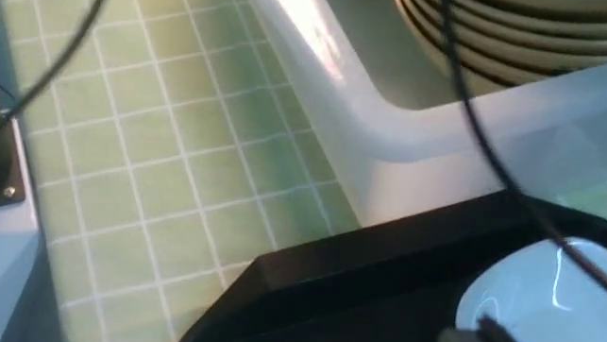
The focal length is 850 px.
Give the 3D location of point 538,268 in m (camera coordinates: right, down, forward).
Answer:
(0.143, 0.060, 0.534)

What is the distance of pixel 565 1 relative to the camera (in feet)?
1.531

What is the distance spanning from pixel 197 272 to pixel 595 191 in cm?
27.3

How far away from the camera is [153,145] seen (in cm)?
61.2

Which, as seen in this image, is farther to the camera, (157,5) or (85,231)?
(157,5)

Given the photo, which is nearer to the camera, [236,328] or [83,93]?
[236,328]

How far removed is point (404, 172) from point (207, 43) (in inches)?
9.79

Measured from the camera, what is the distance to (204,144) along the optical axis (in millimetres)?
615

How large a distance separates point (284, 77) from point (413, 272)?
20.2cm

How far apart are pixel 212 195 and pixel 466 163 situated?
178mm

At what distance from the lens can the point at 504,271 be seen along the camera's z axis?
0.530 meters

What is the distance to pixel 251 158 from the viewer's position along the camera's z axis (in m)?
0.608

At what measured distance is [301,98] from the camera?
25.10 inches

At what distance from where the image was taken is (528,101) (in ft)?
1.490

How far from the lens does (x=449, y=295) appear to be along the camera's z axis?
1.773ft

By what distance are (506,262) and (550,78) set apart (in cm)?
11.4

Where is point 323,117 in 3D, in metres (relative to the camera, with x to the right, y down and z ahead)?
(0.013, -0.037, 0.587)

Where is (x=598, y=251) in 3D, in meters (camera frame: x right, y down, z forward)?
(0.181, 0.050, 0.540)

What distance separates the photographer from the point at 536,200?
1.806 ft

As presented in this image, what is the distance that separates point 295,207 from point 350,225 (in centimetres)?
4.0

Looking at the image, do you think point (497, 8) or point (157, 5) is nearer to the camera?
point (497, 8)
